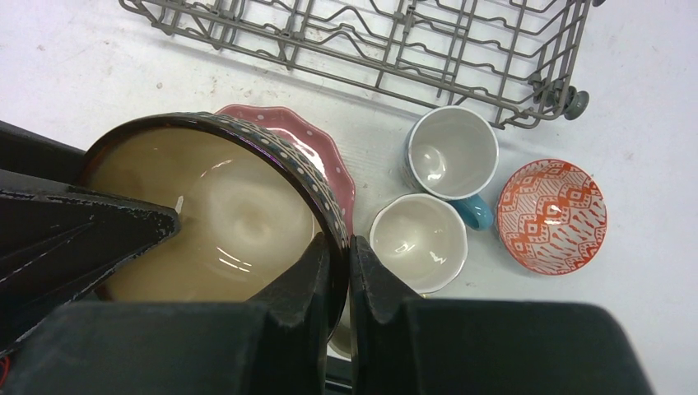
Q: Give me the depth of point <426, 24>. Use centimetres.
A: approx. 42.1 cm
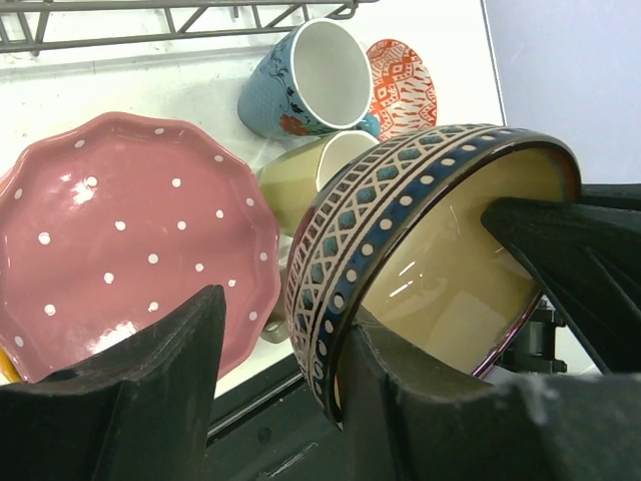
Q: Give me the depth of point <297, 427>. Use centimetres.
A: approx. 42.7 cm
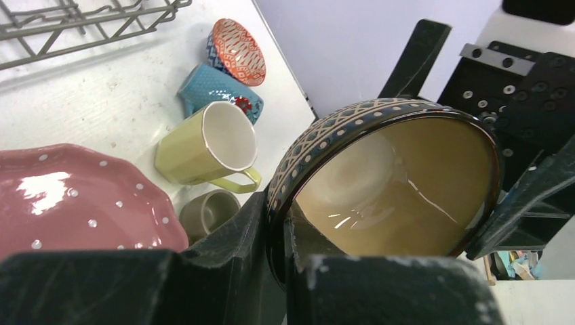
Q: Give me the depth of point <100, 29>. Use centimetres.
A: approx. 34.0 cm
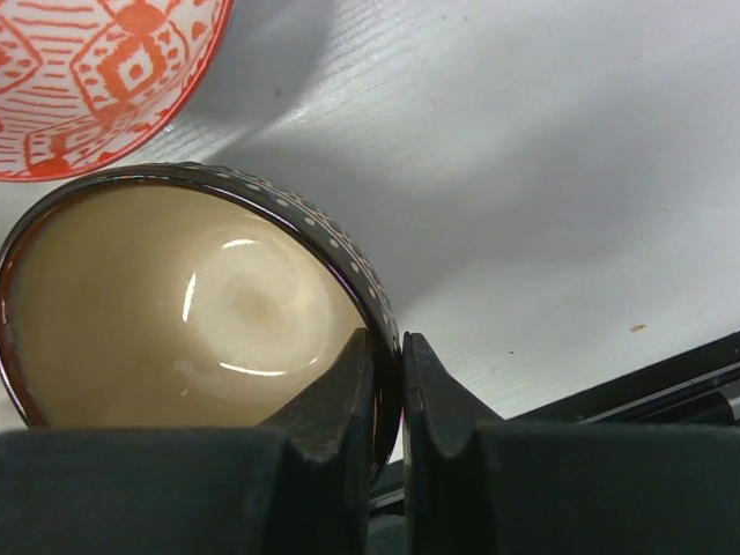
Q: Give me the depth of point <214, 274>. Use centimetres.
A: approx. 16.9 cm
